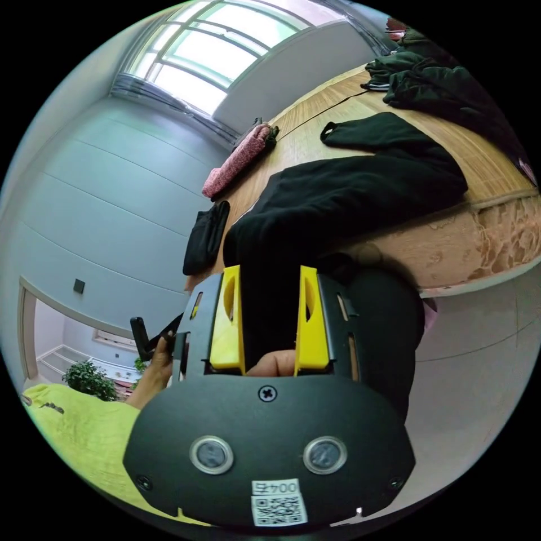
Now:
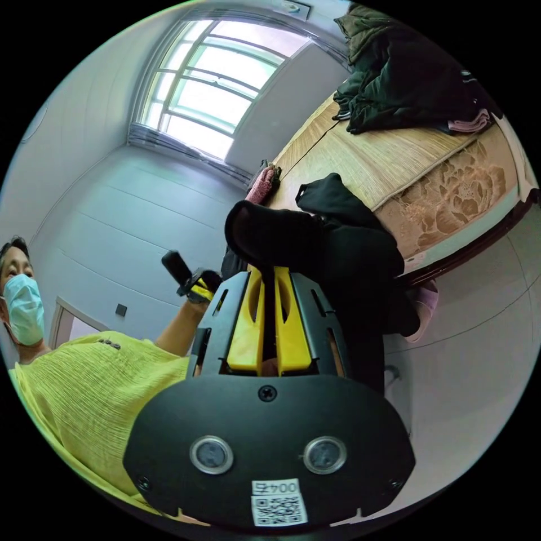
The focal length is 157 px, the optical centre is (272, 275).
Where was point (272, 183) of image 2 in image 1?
[266, 142]
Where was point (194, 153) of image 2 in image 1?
[179, 104]
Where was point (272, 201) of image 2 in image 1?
[263, 163]
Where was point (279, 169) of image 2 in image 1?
[276, 128]
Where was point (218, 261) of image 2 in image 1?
[190, 229]
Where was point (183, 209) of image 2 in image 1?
[156, 167]
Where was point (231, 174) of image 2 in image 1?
[217, 132]
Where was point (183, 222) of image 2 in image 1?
[154, 181]
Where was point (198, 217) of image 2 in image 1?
[172, 176]
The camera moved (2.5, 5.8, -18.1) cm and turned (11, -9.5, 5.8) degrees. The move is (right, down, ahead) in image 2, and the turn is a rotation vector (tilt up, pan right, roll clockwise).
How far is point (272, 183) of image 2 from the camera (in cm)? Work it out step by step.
Same point in image 1: (266, 142)
Lens distortion: too large to triangulate
Depth by eye ~ 95.6 cm
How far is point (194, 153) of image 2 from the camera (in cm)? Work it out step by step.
Same point in image 1: (179, 104)
Lens distortion: too large to triangulate
Depth by eye ~ 203.1 cm
